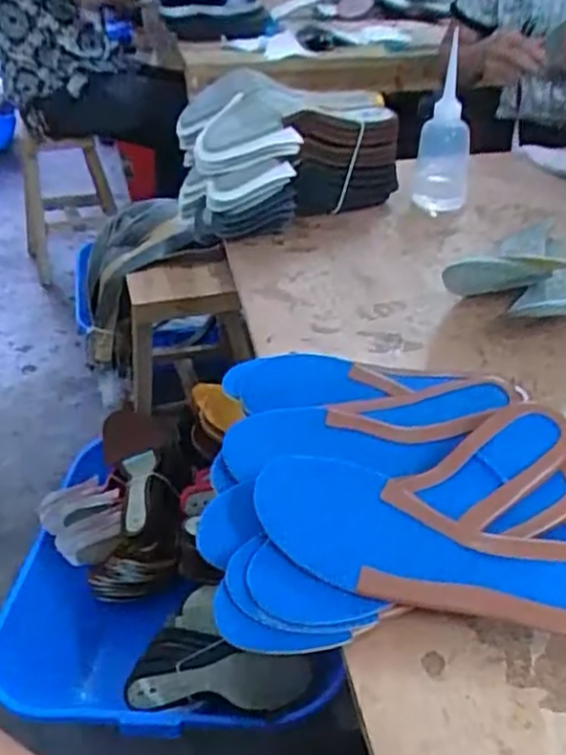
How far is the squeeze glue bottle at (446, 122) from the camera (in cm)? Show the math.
Endpoints: (455, 29), (437, 214)
Physical span ≈ 21.1 cm
Span in pixels = √((455 - 437)² + (214 - 29)²) = 186 px
Focal length ≈ 700 px
Depth = focal length × physical span / span in pixels = 700 × 21.1 / 186 = 79.4 cm
